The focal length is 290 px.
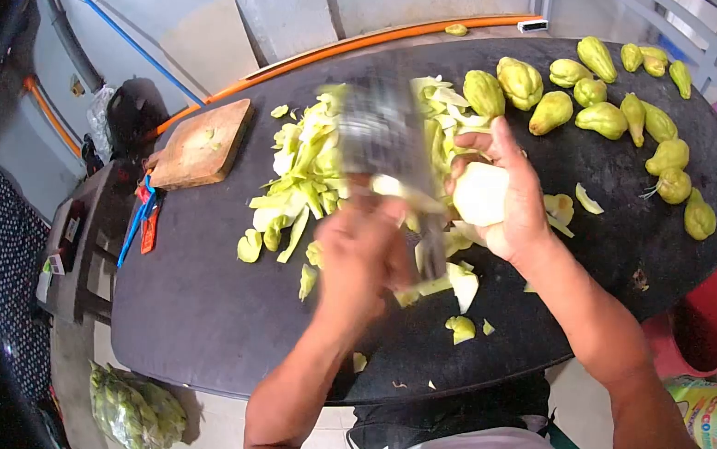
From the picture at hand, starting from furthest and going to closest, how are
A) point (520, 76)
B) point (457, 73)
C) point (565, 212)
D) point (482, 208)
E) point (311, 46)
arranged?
point (311, 46)
point (457, 73)
point (520, 76)
point (565, 212)
point (482, 208)

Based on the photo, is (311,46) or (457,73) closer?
(457,73)

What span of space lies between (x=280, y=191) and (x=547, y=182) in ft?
1.41

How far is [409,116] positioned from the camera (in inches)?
9.07

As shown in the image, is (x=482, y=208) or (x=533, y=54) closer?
(x=482, y=208)

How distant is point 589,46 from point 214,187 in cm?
93.8

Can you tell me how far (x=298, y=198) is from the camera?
17.49 inches

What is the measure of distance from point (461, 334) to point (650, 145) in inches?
21.99

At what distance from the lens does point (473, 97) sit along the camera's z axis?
42.0 centimetres

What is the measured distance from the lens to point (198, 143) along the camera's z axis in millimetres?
609

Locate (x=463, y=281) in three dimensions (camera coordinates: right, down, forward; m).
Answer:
(0.125, 0.071, 0.326)

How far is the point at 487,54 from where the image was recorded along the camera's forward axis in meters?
0.56

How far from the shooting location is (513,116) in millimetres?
426

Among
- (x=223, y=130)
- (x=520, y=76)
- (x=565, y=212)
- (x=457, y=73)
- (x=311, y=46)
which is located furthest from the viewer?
(x=311, y=46)

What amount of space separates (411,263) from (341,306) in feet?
0.25

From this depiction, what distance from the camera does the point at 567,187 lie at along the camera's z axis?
1.132 ft

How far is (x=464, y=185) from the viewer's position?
254 millimetres

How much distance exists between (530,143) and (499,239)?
250mm

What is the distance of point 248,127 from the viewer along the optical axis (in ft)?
2.02

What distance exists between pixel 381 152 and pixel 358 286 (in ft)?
0.37

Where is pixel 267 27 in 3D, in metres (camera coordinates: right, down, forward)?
(-0.617, -1.161, 1.366)

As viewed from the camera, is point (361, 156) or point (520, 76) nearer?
point (361, 156)

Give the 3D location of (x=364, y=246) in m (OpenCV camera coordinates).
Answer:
(0.005, 0.018, 0.233)
